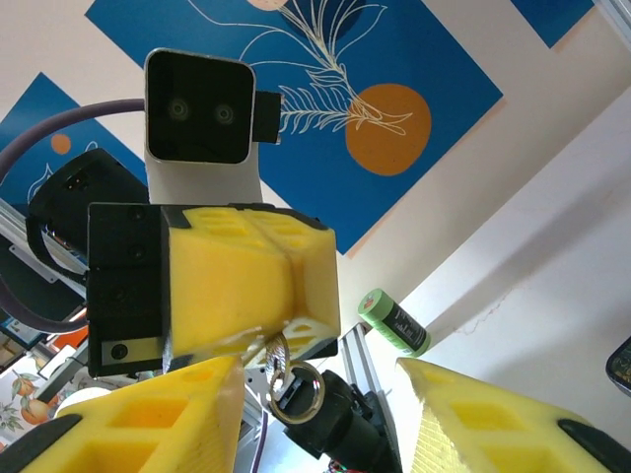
In this photo, of the point at 339,150 and the point at 176,269, the one closer to the camera is the point at 176,269.
Along the camera's viewing axis, the point at 493,154 is 73 centimetres out.
In this photo, of the point at 527,378 and the point at 468,431, the more distant one is the point at 527,378.
The point at 176,269 and the point at 561,418 are 9 centimetres apart.
Comparing how far the point at 274,264 and the point at 561,418 are from the camera, the farther is the point at 274,264.
